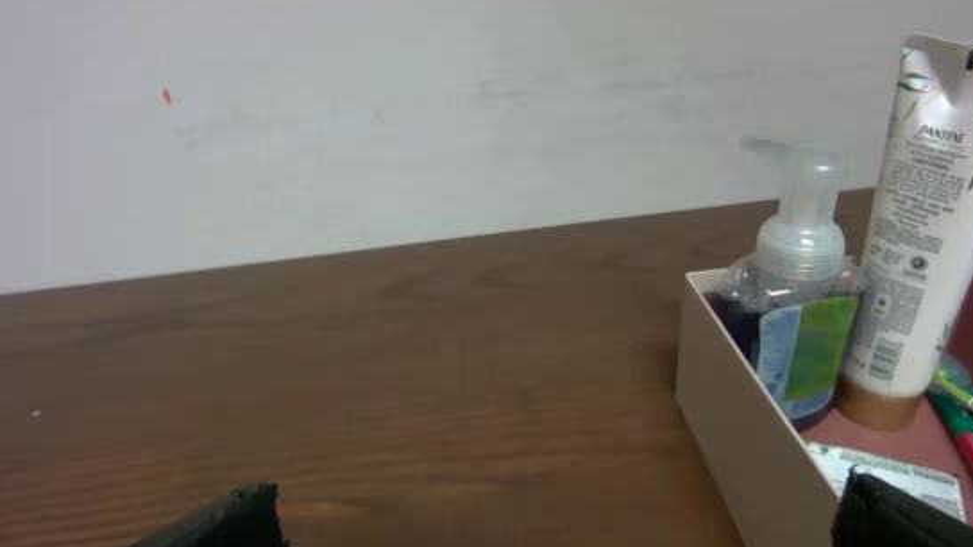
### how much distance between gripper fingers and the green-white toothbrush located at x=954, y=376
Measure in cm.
36.0

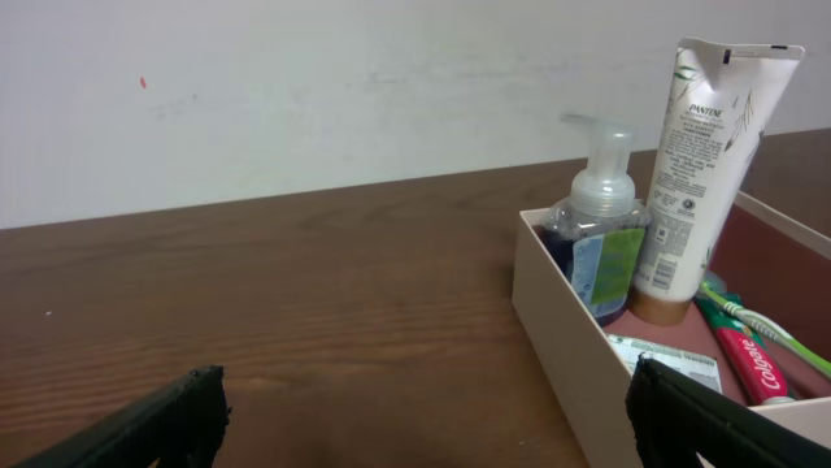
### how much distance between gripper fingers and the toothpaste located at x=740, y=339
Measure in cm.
31.6

